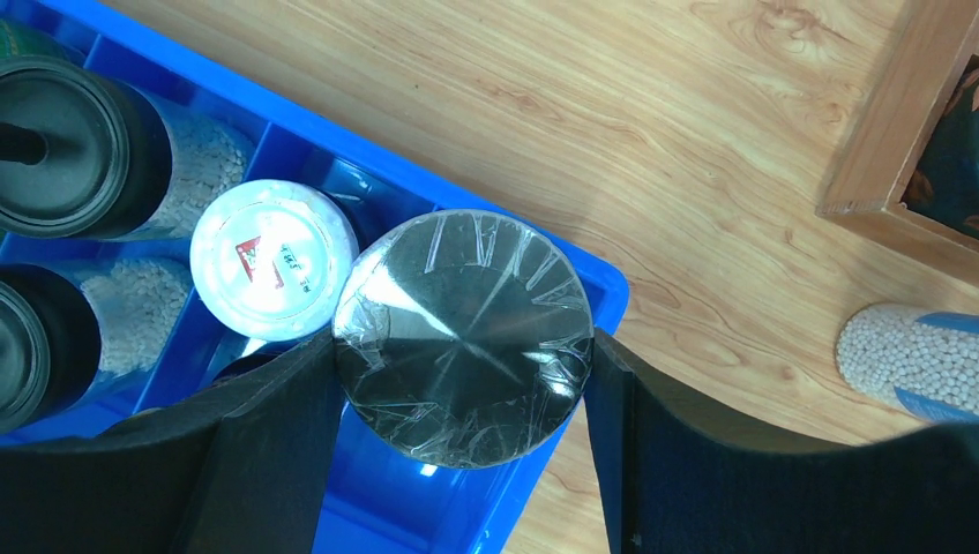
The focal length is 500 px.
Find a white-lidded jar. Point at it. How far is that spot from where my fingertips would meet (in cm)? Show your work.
Where the fingertips would meet: at (464, 339), depth ≈ 14.9 cm
White-lidded jar: at (274, 242), depth ≈ 18.3 cm
Forward = object depth - fingertip depth = 18.3 - 14.9 = 3.4 cm
Right of the fingertips ≈ -7.2 cm
Down from the fingertips ≈ -3.1 cm
Total distance = sqrt(forward^2 + right^2 + down^2) = sqrt(3.4^2 + (-7.2)^2 + (-3.1)^2) = 8.5 cm
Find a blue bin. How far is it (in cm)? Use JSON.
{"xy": [405, 507], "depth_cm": 29.6}
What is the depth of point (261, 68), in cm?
27.8
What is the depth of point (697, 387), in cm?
30.0
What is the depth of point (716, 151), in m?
0.290
